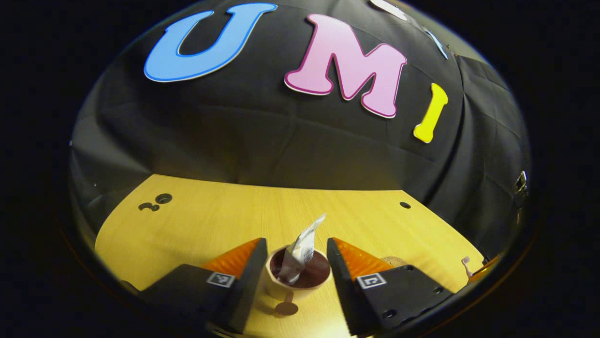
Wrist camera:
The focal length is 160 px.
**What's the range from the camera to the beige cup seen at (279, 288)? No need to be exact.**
5 in

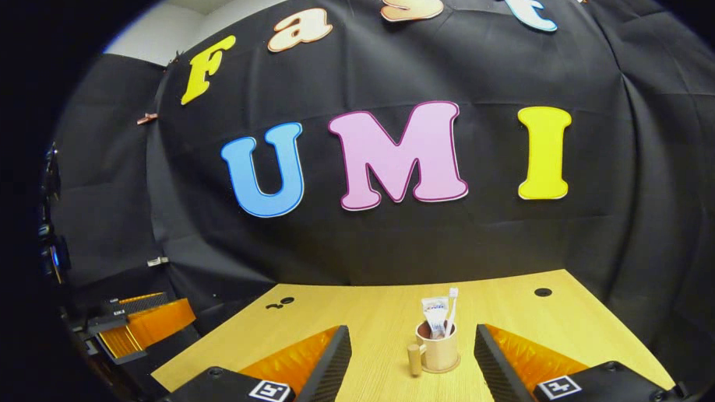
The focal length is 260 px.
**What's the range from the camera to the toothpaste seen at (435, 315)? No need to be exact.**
15 in

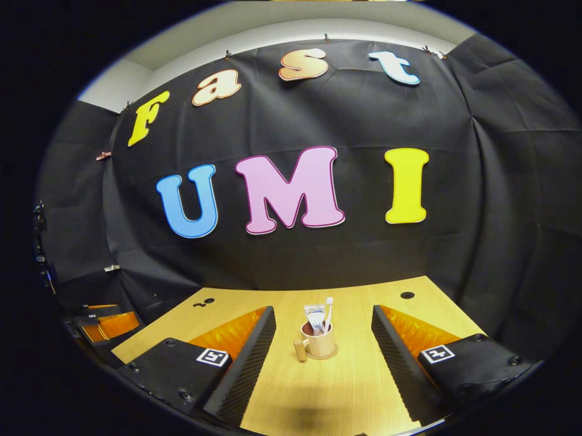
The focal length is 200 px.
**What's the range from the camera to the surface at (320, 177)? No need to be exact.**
25 in

